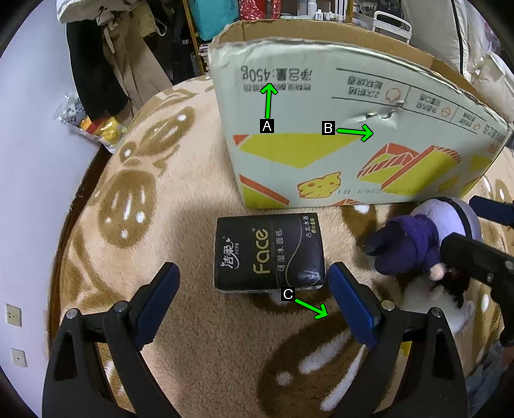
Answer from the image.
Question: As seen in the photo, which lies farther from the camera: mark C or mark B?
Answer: mark C

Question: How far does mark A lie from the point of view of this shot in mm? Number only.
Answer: 61

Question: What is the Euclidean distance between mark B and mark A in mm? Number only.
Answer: 53

